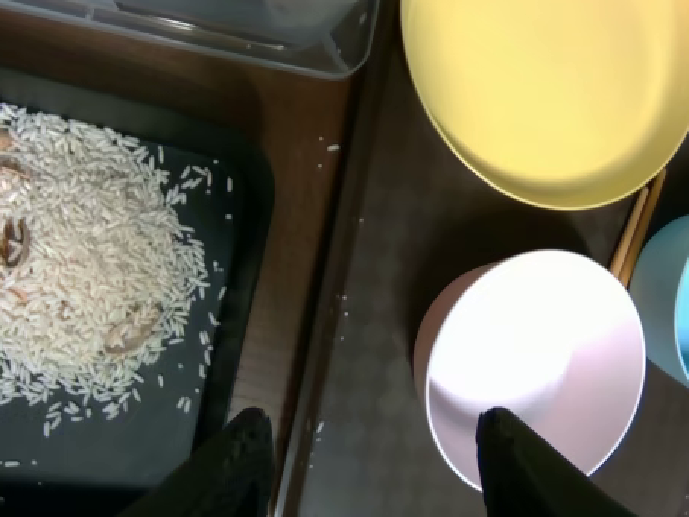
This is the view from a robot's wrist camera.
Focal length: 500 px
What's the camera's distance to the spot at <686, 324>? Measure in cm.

30.0 cm

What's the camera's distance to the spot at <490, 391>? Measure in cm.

26.9 cm

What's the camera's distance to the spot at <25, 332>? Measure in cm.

21.3 cm

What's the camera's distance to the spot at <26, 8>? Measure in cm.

20.5 cm

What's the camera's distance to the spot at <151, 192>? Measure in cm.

22.2 cm

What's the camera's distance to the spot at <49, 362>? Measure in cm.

21.7 cm

